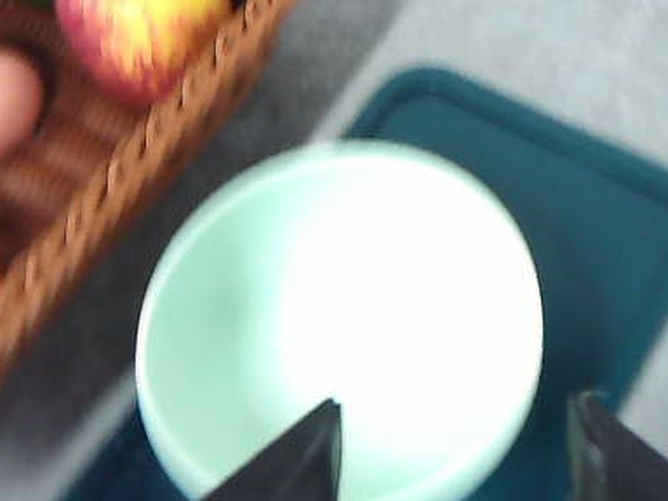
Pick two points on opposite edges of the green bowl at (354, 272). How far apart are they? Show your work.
Physical size ≈ 13.3 cm
Opposite edges: (155, 272), (530, 401)
Apparent size = sqrt((530 - 155)^2 + (401 - 272)^2) = 397 px
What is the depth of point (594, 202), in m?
0.334
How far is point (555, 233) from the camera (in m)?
0.330
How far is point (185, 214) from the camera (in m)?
0.350
